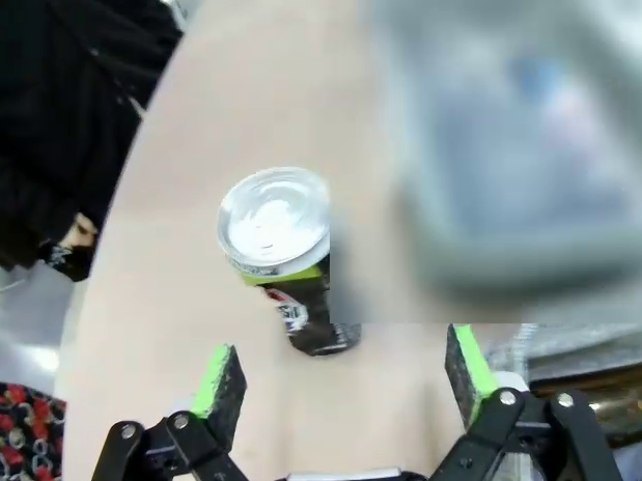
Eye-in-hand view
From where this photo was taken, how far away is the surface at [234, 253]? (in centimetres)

That's 16.1 centimetres.

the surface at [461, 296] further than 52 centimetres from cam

No.

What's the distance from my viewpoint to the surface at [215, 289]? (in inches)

Estimated at 11.8 inches.

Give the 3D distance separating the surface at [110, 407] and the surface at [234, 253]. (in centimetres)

I'd say 21.8 centimetres.

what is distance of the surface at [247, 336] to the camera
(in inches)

The depth is 10.7 inches.

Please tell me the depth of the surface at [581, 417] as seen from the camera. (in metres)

The depth is 0.074 metres.

